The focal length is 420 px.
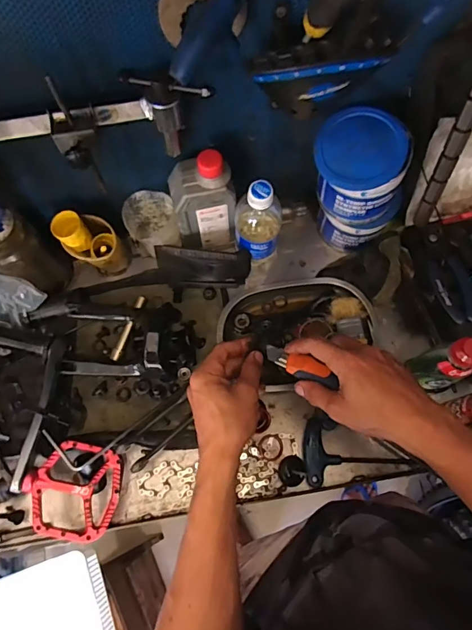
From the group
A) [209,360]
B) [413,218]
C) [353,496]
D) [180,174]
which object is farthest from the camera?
[353,496]

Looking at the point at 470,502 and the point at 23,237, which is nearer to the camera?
the point at 470,502

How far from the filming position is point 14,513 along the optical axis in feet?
1.805

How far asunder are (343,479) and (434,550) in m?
0.149

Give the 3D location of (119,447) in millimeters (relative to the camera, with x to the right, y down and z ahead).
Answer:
(-151, 174, 546)

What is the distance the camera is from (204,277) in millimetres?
618

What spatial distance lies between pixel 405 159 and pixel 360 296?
19.3 centimetres

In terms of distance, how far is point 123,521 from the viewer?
0.540 meters

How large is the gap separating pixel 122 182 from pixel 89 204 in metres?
0.062

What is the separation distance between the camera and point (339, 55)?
38.1 cm

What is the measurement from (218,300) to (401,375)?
30.4 cm

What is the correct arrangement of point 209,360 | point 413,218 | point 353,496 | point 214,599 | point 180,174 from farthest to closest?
point 353,496, point 413,218, point 180,174, point 209,360, point 214,599

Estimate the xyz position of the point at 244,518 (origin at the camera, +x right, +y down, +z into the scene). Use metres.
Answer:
(0.027, 0.645, 1.311)

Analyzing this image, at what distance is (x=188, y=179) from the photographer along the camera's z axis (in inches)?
20.49

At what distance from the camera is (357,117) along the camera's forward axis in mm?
496

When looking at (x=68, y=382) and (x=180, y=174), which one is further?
(x=68, y=382)

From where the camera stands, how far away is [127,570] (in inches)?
41.52

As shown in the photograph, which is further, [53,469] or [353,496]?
[353,496]

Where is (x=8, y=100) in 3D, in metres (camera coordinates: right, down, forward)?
(-0.232, -0.218, 0.445)

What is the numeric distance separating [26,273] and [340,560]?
1.635 ft

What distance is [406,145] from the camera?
0.479 meters

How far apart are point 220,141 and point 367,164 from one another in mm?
180

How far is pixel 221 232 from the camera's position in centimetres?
61.7
